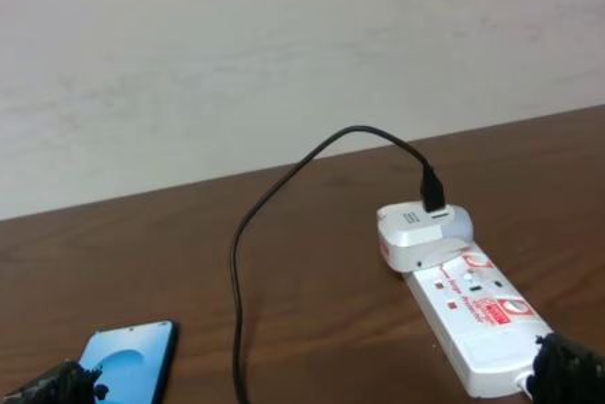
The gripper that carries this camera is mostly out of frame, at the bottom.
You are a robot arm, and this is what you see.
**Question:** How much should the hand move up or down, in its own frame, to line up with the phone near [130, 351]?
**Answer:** Move the gripper 15.2 cm down.

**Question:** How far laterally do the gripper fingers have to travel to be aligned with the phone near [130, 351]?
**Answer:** Just about 12.6 cm to the left.

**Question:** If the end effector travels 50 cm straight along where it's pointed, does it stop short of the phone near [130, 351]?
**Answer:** no

